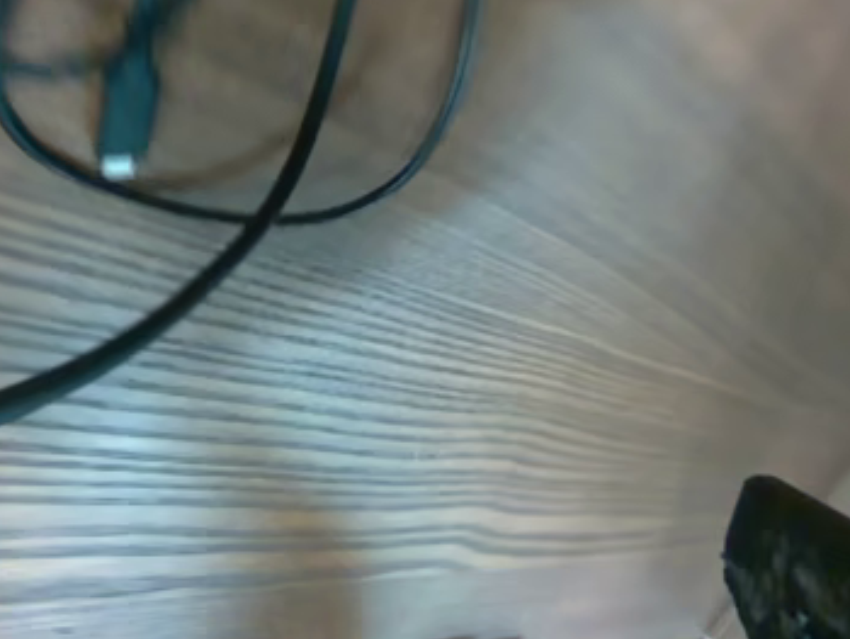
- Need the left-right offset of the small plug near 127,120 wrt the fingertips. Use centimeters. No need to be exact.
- The lateral move that lines the hand up with the small plug near 127,120 is 5cm to the left.
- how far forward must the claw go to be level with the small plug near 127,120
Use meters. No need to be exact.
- Projected onto the approach axis, the distance from the fingertips to the small plug near 127,120 comes to 0.10m.
